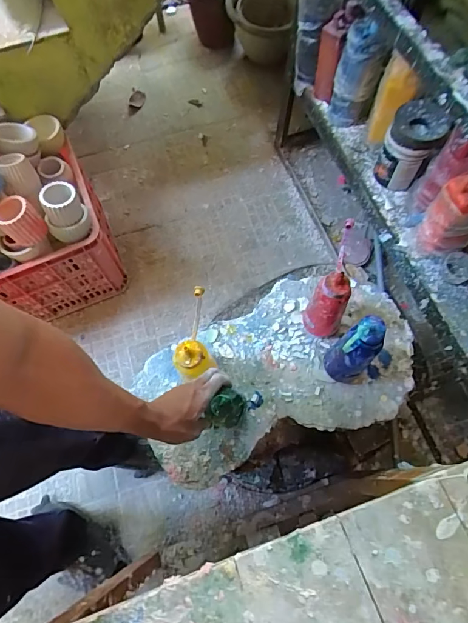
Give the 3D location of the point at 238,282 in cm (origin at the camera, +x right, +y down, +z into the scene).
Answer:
(1.6, -9.5, 128.9)

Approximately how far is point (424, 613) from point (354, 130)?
1071 mm

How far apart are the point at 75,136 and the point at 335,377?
52.22 inches

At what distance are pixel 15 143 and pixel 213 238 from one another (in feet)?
2.02

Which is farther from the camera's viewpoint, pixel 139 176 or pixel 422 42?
pixel 139 176

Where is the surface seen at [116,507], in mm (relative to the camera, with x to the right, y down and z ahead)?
(-304, 510, 1045)

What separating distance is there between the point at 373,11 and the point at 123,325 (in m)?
1.01

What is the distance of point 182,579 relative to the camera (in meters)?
0.35

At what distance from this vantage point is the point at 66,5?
89.8cm

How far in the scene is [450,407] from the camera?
1086 mm

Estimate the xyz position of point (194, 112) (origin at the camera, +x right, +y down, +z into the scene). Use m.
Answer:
(-0.159, -0.802, 1.609)

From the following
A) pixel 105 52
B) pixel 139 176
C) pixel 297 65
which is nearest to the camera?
pixel 105 52

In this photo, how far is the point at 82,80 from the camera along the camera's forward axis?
40.99 inches

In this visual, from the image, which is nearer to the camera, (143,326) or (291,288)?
(291,288)

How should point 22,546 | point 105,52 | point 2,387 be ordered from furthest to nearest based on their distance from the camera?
point 105,52 → point 22,546 → point 2,387

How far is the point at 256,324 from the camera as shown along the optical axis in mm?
827

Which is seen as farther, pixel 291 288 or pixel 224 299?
pixel 224 299

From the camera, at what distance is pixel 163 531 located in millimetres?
1022

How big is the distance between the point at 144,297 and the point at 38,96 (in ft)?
2.00

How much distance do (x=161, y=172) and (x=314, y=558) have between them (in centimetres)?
135.2

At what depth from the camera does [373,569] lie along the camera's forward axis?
1.126 feet

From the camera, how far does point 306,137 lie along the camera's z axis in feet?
4.93

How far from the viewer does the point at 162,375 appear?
2.650 feet
